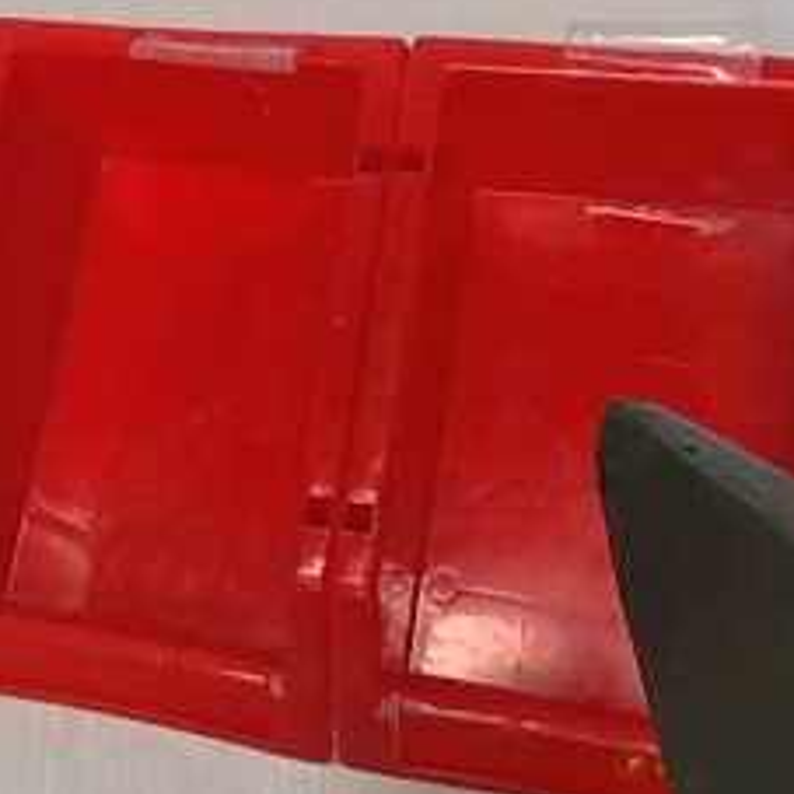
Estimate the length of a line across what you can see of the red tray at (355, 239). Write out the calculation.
True size ≈ 17.9 cm
Edge pixels: (172, 726), (252, 34)
Size in the image = sqrt((252 - 172)^2 + (726 - 34)^2) = 697 px
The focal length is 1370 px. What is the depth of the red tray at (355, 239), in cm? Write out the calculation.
Distance = focal length * true size / size in the image = 1370 * 17.9 / 697 = 35.2 cm
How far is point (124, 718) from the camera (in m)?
0.356
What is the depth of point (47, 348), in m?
0.412
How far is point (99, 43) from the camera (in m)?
0.369
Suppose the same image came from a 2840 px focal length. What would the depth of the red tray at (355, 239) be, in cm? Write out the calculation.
Distance = focal length * true size / size in the image = 2840 * 17.9 / 697 = 72.9 cm
